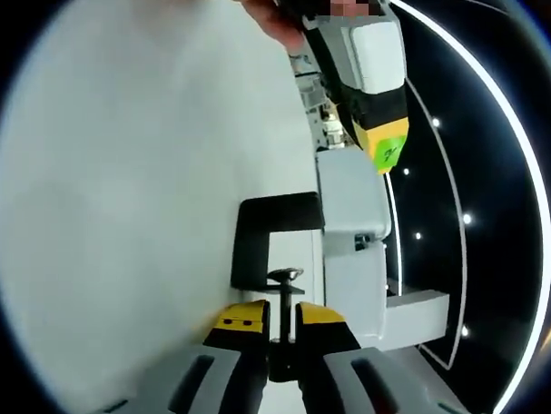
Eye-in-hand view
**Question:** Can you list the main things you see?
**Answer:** White table, gripper fingers, black angular bracket, small metal piece, another gripper-like device, part of a hand, white boxy equipment, lights

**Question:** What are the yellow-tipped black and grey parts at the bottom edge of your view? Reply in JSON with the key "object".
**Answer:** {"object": "gripper fingers"}

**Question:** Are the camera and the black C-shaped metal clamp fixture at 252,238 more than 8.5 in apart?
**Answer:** no

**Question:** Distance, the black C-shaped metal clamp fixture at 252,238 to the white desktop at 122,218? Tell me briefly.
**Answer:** ~3.3 in

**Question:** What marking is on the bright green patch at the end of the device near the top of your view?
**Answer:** A dark handwritten-looking mark

